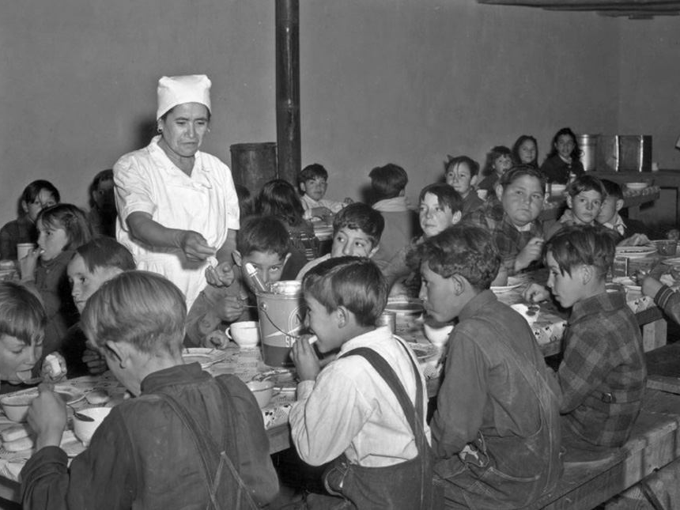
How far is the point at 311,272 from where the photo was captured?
9.03 ft

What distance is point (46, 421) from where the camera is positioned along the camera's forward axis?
7.24ft

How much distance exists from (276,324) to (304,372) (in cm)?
36

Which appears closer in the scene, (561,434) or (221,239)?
(561,434)

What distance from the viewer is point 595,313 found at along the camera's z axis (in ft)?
11.3

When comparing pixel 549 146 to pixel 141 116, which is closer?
pixel 141 116

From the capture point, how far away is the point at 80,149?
7721 millimetres

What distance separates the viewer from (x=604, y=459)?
11.0ft

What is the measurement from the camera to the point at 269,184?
6675mm

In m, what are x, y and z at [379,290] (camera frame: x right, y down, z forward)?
(0.11, 0.10, 2.70)

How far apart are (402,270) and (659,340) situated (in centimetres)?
134

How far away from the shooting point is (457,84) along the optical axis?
11.7 m

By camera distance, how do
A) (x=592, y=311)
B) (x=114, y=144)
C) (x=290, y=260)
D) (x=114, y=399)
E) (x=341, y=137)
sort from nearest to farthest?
1. (x=114, y=399)
2. (x=592, y=311)
3. (x=290, y=260)
4. (x=114, y=144)
5. (x=341, y=137)

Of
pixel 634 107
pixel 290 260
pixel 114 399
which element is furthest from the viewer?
pixel 634 107

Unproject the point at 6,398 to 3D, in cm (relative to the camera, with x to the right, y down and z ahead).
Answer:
(-95, 41, 271)

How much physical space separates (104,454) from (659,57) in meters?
14.2

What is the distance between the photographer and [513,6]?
12602 mm

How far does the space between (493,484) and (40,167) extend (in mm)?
5523

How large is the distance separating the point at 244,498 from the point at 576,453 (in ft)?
5.33

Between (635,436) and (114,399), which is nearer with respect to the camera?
(114,399)

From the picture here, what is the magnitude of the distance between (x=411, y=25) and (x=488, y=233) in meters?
8.06

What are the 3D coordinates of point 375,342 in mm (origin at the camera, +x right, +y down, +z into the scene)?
(98, 240, 2616)

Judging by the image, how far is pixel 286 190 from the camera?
6594mm
